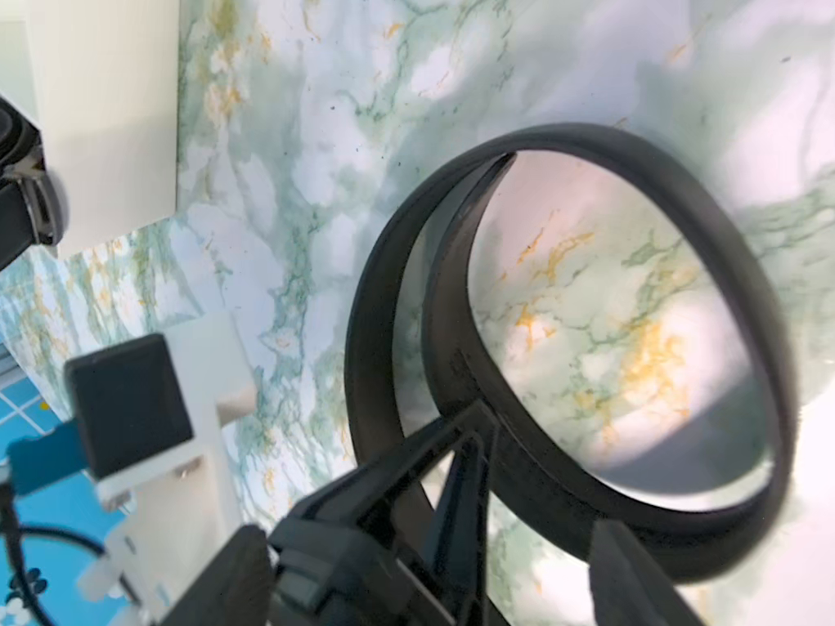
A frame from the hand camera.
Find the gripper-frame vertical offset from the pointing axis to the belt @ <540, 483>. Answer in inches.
down by 3.6 in
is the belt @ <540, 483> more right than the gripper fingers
yep
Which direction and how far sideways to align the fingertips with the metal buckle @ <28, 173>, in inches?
left by 7.2 in
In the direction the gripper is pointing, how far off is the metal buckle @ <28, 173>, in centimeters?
17.9 cm
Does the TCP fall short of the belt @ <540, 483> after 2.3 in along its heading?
yep
